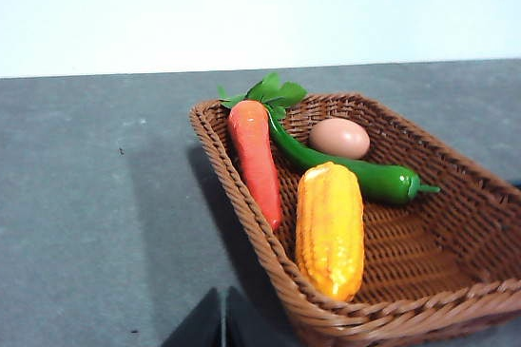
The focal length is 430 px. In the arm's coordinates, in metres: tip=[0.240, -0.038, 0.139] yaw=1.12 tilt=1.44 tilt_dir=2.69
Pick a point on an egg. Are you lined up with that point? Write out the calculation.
Egg: pixel (339, 138)
Going straight down, the gripper lands: below the picture
Error right in the picture ~ 0.110 m
Error up in the picture ~ 0.293 m
Picture right, in the arm's axes = (cos(yaw), sin(yaw)) = (cos(1.12), sin(1.12)) = (0.436, 0.900)
Picture up, in the arm's axes = (-sin(yaw), cos(yaw)) = (-0.900, 0.436)
Move = error right * picture right + error up * picture up = 0.110 * (0.436, 0.900) + 0.293 * (-0.900, 0.436) = (-0.216, 0.227) m
Target = tip + move = (0.240, -0.038) + (-0.216, 0.227) = (0.024, 0.189) m
Length of the move = sqrt((-0.216)**2 + 0.227**2) = 0.313 m
Lined up (within 0.02 m)? 0.313 >= 0.02, so no
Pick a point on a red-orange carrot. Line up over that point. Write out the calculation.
Red-orange carrot: pixel (257, 157)
Going straight down, the gripper lands: below the picture
Error right in the picture ~ 0.028 m
Error up in the picture ~ 0.237 m
Picture right, in the arm's axes = (cos(yaw), sin(yaw)) = (cos(1.12), sin(1.12)) = (0.436, 0.900)
Picture up, in the arm's axes = (-sin(yaw), cos(yaw)) = (-0.900, 0.436)
Move = error right * picture right + error up * picture up = 0.028 * (0.436, 0.900) + 0.237 * (-0.900, 0.436) = (-0.201, 0.129) m
Target = tip + move = (0.240, -0.038) + (-0.201, 0.129) = (0.039, 0.091) m
Length of the move = sqrt((-0.201)**2 + 0.129**2) = 0.239 m
Lined up to begin with (within 0.02 m)? 0.239 >= 0.02, so no
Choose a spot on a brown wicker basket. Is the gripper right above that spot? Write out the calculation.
Brown wicker basket: pixel (445, 281)
Going straight down, the gripper lands: below the picture
Error right in the picture ~ 0.151 m
Error up in the picture ~ 0.138 m
Picture right, in the arm's axes = (cos(yaw), sin(yaw)) = (cos(1.12), sin(1.12)) = (0.436, 0.900)
Picture up, in the arm's axes = (-sin(yaw), cos(yaw)) = (-0.900, 0.436)
Move = error right * picture right + error up * picture up = 0.151 * (0.436, 0.900) + 0.138 * (-0.900, 0.436) = (-0.058, 0.196) m
Target = tip + move = (0.240, -0.038) + (-0.058, 0.196) = (0.182, 0.158) m
Length of the move = sqrt((-0.058)**2 + 0.196**2) = 0.204 m
Lined up (within 0.02 m)? 0.204 >= 0.02, so no
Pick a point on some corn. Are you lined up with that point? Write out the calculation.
Corn: pixel (330, 230)
Going straight down, the gripper lands: below the picture
Error right in the picture ~ 0.064 m
Error up in the picture ~ 0.125 m
Picture right, in the arm's axes = (cos(yaw), sin(yaw)) = (cos(1.12), sin(1.12)) = (0.436, 0.900)
Picture up, in the arm's axes = (-sin(yaw), cos(yaw)) = (-0.900, 0.436)
Move = error right * picture right + error up * picture up = 0.064 * (0.436, 0.900) + 0.125 * (-0.900, 0.436) = (-0.085, 0.112) m
Target = tip + move = (0.240, -0.038) + (-0.085, 0.112) = (0.155, 0.074) m
Length of the move = sqrt((-0.085)**2 + 0.112**2) = 0.141 m
Lined up (within 0.02 m)? 0.141 >= 0.02, so no
